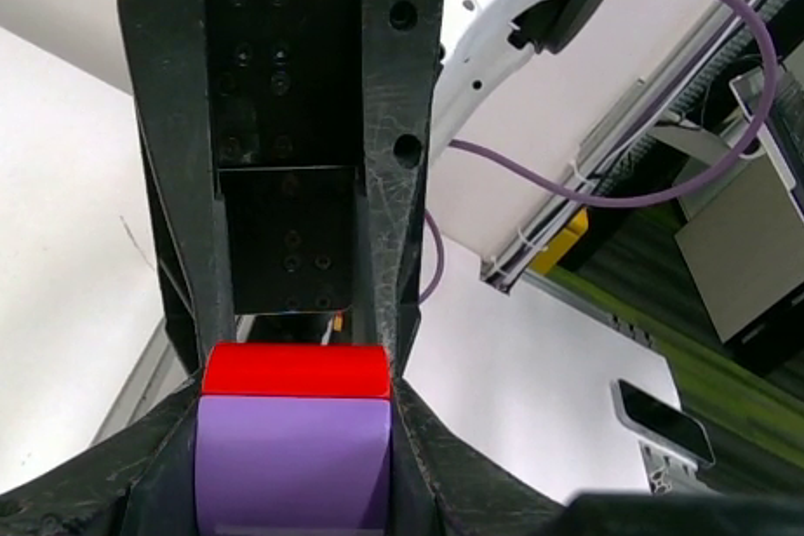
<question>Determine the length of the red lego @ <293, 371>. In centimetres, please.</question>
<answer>About 3.2 centimetres.</answer>
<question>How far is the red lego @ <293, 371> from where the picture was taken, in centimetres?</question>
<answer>Depth: 11.9 centimetres.</answer>
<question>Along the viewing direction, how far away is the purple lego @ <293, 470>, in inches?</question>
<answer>Roughly 4.4 inches.</answer>
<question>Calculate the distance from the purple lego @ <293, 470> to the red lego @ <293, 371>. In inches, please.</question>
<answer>Looks like 0.7 inches.</answer>
